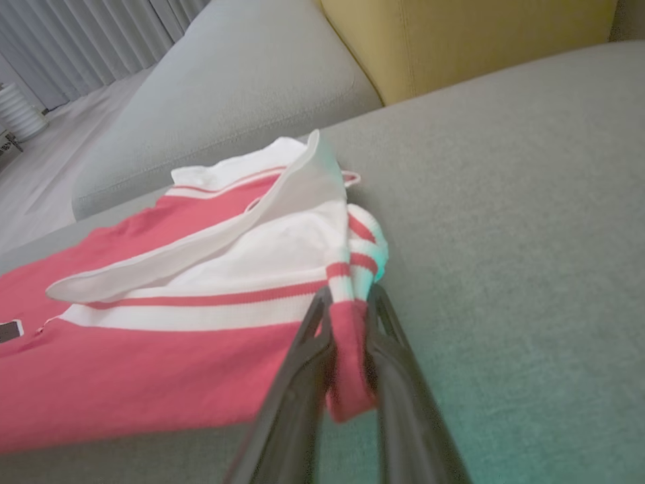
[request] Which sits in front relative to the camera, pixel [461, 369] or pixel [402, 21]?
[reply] pixel [461, 369]
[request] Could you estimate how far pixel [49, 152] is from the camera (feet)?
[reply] 7.6
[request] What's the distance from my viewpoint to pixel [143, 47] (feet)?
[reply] 10.7
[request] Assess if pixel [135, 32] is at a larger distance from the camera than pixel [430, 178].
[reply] yes
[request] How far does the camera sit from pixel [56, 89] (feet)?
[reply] 11.2
